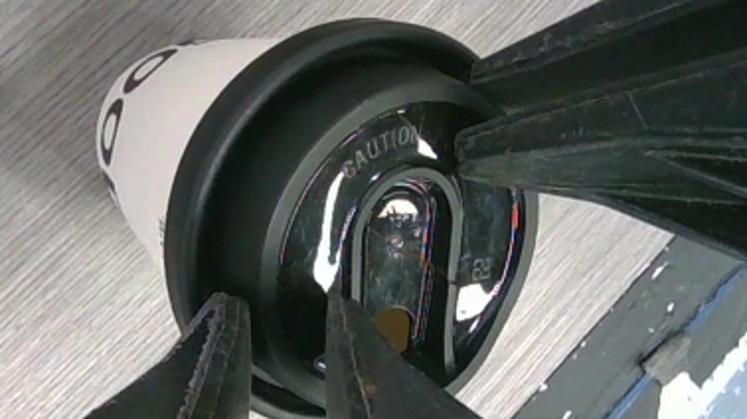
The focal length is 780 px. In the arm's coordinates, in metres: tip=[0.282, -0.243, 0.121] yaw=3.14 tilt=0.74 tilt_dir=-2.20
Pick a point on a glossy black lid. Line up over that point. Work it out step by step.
Glossy black lid: at (259, 157)
Spot straight below the gripper: (282, 304)
Offset right in the picture ≈ -0.003 m
Offset up in the picture ≈ 0.029 m
Picture right, in the arm's axes = (cos(yaw), sin(yaw)) = (cos(3.14), sin(3.14)) = (-1.000, 0.002)
Picture up, in the arm's axes = (-sin(yaw), cos(yaw)) = (-0.002, -1.000)
Move = offset right × picture right + offset up × picture up = -0.003 × (-1.000, 0.002) + 0.029 × (-0.002, -1.000) = (0.003, -0.029) m
Goal = tip + move = (0.282, -0.243) + (0.003, -0.029) = (0.285, -0.272) m
Distance to move = √(0.003² + (-0.029)²) = 0.029 m
Lined up already (within 0.02 m)? 0.029 ≥ 0.02, so no
